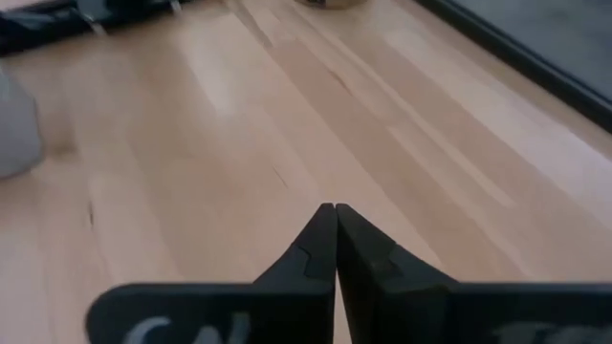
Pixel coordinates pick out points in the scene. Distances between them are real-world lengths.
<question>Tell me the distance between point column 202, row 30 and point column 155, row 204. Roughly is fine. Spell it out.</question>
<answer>twenty-nine centimetres</answer>
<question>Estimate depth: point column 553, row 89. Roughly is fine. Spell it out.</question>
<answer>thirty-six centimetres</answer>
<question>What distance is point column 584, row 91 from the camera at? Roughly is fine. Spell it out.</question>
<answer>thirty-five centimetres</answer>
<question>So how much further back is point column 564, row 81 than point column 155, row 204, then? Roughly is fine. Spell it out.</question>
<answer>seven centimetres</answer>
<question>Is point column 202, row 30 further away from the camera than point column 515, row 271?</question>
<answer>yes</answer>
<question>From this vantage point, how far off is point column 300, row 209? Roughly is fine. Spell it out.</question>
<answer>twenty-eight centimetres</answer>
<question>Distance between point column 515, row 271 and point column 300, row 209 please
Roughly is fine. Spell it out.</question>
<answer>eighteen centimetres</answer>
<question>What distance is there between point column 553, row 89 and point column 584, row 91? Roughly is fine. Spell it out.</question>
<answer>three centimetres</answer>
